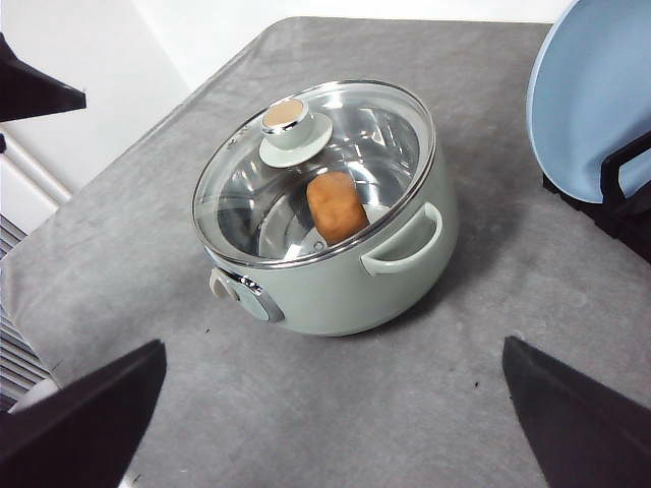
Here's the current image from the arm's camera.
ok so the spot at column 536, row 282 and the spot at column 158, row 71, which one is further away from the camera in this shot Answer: spot at column 158, row 71
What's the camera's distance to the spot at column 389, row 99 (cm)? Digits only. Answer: 45.4
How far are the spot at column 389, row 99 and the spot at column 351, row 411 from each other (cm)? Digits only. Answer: 29.7
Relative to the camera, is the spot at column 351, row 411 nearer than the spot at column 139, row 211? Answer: yep
